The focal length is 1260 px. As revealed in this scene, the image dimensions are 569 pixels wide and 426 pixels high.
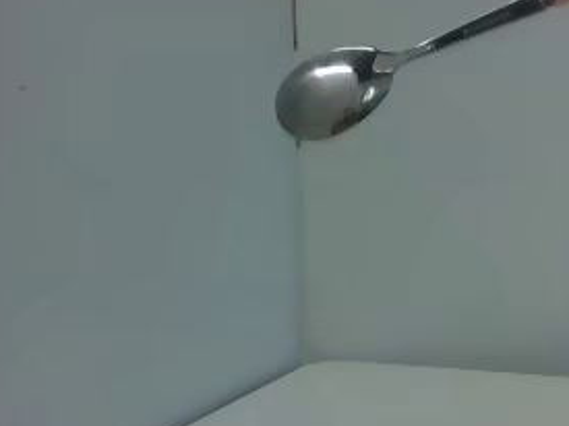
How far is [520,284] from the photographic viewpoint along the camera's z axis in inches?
35.28

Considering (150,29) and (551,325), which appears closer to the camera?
(150,29)

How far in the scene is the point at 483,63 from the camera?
0.884 metres

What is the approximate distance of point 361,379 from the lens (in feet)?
2.938

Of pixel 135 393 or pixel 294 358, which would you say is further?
pixel 294 358

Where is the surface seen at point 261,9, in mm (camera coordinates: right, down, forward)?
(-16, -142, 878)

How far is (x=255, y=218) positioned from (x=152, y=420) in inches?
7.16

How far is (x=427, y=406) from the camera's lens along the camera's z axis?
81.7 centimetres

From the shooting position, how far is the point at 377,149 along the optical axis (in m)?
0.922

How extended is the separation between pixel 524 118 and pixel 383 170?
0.353ft

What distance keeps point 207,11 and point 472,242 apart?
256 mm

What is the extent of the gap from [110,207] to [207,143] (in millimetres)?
120

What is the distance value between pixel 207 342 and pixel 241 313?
0.162 feet

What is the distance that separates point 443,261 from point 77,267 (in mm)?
325

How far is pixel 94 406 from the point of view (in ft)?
2.293

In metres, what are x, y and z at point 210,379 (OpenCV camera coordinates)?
(-0.049, 0.109, 0.821)

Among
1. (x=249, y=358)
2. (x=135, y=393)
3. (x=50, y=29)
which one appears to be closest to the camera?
(x=50, y=29)

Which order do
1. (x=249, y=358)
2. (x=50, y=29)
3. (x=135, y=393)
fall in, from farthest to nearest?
(x=249, y=358) → (x=135, y=393) → (x=50, y=29)

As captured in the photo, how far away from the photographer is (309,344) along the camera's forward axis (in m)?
0.961

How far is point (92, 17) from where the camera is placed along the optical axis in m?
0.693

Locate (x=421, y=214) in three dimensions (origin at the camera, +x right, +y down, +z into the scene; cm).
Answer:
(9.9, 0.1, 91.6)

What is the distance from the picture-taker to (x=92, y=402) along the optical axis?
69.9cm

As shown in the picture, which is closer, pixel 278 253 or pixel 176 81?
pixel 176 81
